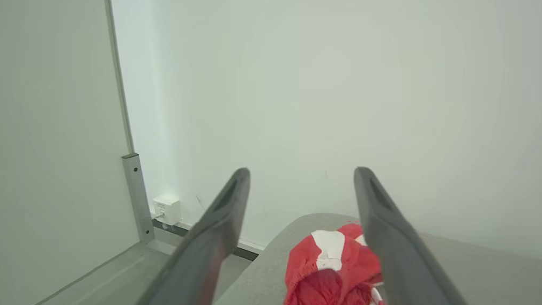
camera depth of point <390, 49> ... 21.5 inches
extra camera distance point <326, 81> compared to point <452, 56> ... 5.5 inches
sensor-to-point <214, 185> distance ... 34.5 inches
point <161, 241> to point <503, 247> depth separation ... 16.0 inches
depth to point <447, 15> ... 19.0 inches
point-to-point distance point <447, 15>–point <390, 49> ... 4.8 inches
